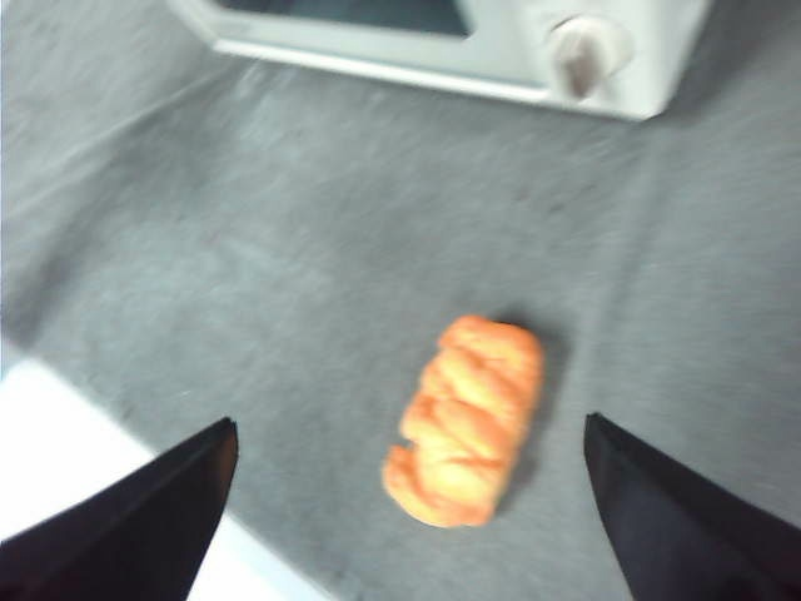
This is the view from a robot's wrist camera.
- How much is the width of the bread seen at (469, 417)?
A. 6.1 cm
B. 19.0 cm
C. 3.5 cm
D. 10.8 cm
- A.
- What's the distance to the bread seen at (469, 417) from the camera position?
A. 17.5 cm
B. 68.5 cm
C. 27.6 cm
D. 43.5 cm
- C.
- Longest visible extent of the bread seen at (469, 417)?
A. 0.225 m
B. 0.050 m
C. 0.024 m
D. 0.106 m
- D.
